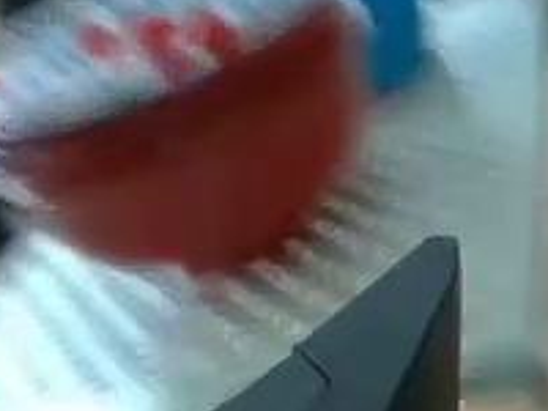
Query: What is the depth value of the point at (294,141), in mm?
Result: 268 mm.
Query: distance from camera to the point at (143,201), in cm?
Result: 25.9 cm.
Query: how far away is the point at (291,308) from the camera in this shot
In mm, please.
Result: 272 mm.
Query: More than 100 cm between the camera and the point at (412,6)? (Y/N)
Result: N.
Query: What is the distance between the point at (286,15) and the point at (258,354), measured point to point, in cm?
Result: 9.7 cm.
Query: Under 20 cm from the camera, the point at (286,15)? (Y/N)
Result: N.
